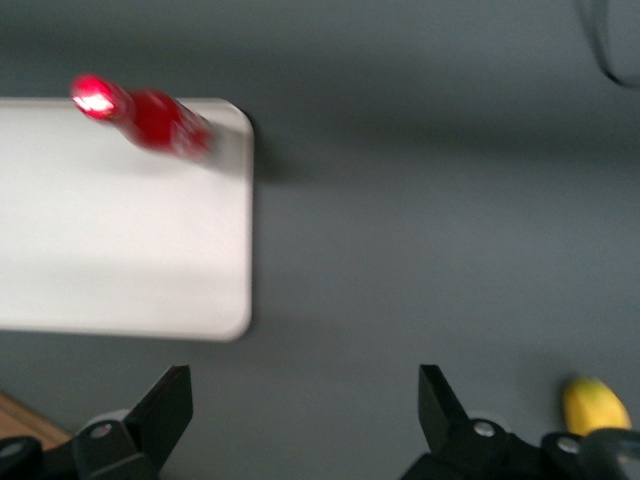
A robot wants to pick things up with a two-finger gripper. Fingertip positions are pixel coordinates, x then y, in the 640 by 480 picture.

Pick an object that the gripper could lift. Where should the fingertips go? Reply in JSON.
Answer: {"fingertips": [[120, 146], [145, 82]]}

